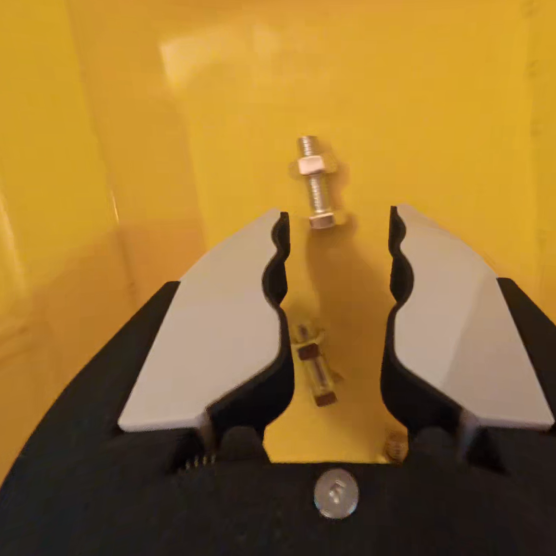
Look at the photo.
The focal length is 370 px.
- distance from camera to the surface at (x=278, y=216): 4.7 in
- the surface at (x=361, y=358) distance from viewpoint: 6.9 in
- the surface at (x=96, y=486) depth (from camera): 2.5 in
